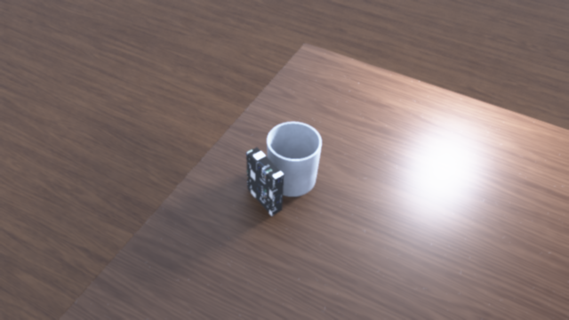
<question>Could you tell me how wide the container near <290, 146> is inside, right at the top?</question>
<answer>109 millimetres</answer>
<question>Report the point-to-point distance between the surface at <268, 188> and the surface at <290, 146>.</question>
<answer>165 millimetres</answer>
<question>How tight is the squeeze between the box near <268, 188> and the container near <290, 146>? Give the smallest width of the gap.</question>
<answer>17 millimetres</answer>
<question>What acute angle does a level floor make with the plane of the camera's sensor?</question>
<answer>42°</answer>
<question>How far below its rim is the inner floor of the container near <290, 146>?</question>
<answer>114 millimetres</answer>
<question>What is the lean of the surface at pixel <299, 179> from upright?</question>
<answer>1°</answer>
